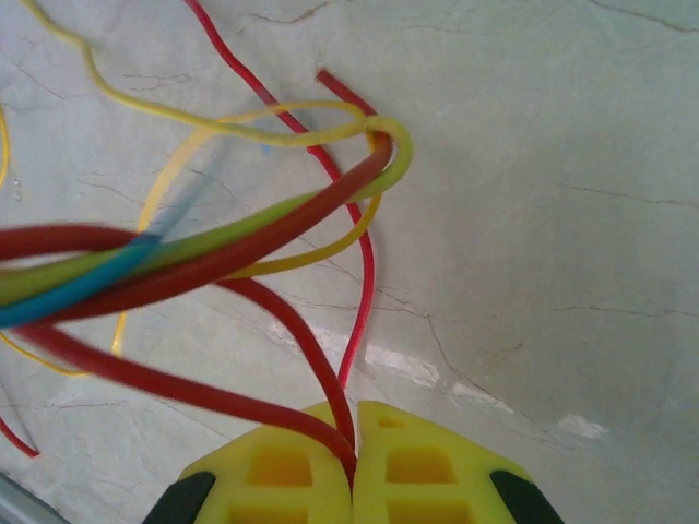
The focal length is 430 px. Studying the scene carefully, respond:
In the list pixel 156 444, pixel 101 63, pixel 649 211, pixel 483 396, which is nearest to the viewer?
pixel 649 211

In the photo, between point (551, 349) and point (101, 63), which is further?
point (101, 63)

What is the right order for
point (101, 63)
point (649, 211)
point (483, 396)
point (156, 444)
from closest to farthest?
point (649, 211)
point (483, 396)
point (101, 63)
point (156, 444)

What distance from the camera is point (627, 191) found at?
9.2 cm

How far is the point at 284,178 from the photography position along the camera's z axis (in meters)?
0.128

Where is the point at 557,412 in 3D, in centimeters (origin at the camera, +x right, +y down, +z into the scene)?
(5.3, 3.7, 10.5)

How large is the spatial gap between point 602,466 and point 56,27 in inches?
8.99

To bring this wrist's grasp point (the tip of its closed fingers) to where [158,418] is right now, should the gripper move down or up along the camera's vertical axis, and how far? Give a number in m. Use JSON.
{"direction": "down", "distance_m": 0.028}

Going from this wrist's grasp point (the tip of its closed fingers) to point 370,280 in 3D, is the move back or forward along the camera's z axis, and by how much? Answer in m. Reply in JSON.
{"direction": "forward", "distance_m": 0.028}

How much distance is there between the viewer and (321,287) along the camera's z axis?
129 mm

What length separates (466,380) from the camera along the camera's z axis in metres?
0.114

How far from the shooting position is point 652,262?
3.61 inches

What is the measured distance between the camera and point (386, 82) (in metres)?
0.110

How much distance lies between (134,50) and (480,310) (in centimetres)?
14.1

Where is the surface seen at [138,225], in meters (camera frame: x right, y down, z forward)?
(-0.077, -0.014, 0.160)

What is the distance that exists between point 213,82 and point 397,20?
0.061 metres

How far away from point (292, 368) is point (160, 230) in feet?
0.228

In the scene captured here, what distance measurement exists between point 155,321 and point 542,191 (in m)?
0.141

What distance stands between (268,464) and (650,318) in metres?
0.086

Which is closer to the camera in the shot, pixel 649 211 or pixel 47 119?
pixel 649 211

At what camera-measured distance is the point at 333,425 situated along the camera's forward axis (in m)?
0.080

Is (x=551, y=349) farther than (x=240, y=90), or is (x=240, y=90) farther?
(x=240, y=90)

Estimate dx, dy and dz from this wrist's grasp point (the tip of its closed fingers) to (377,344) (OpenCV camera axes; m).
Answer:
(0.008, -0.012, 0.031)

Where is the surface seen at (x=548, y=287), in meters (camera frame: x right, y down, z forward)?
(0.049, 0.006, 0.102)

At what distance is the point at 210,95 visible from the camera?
13.5 cm

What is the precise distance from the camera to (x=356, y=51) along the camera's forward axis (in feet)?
0.369

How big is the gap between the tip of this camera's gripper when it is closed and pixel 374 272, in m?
0.043
